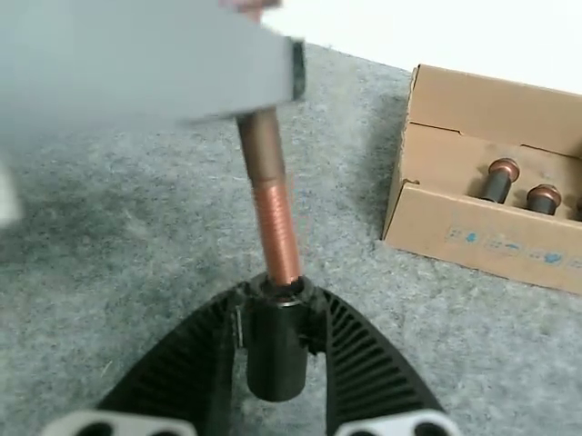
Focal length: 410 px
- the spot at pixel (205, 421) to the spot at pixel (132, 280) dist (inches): 6
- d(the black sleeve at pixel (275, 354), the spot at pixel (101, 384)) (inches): 4
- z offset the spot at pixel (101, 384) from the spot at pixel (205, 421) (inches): 4
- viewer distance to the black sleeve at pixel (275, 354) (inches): 5
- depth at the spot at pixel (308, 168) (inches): 12
